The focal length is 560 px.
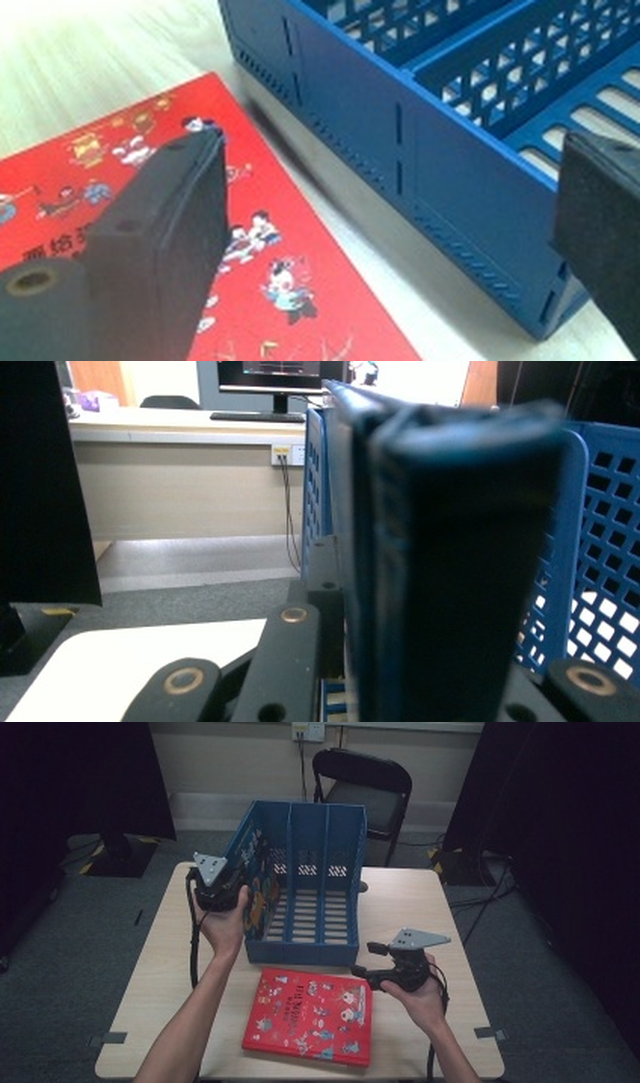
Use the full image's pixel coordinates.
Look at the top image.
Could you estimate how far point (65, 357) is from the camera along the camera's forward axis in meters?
0.06

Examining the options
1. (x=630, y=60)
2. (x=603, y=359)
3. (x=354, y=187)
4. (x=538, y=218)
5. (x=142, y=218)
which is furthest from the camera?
(x=630, y=60)

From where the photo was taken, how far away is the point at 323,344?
0.699 feet

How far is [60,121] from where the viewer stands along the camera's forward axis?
35.4cm

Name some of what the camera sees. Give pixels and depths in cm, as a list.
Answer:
- cover [341, 311]: 22.0 cm

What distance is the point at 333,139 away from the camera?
29.7 centimetres

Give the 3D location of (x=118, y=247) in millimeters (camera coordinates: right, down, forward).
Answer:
(-25, 8, 73)

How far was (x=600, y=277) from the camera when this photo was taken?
9.1cm

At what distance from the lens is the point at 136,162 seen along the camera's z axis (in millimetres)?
289

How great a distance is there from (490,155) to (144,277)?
0.14 metres

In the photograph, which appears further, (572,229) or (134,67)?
(134,67)

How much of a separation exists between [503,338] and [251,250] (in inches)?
4.39

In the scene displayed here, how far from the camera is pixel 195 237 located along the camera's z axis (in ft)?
0.30

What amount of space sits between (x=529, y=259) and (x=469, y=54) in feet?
0.30

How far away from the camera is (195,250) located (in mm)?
90

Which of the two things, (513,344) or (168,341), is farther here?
(513,344)

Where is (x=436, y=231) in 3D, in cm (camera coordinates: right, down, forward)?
(5.3, 2.3, 25.2)

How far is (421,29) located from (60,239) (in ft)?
0.76
